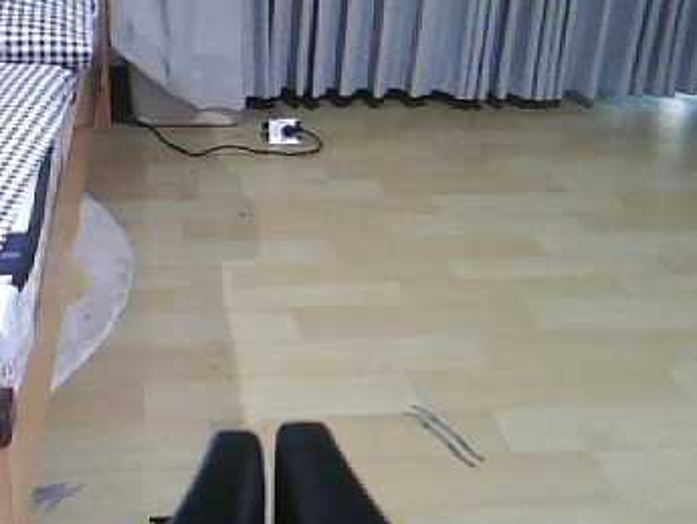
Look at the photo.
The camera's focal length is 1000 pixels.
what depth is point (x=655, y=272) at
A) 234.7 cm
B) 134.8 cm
A)
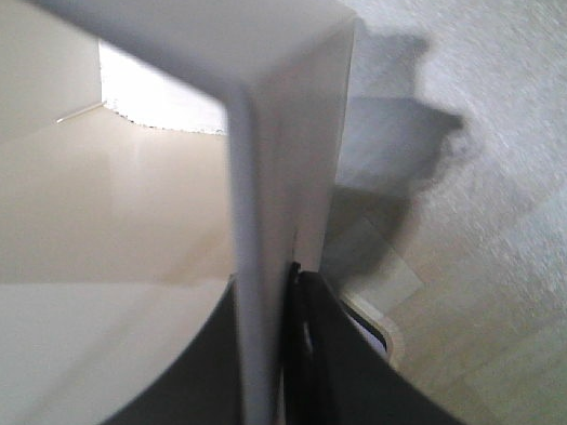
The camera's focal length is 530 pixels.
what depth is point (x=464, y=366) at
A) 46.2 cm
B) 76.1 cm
B)
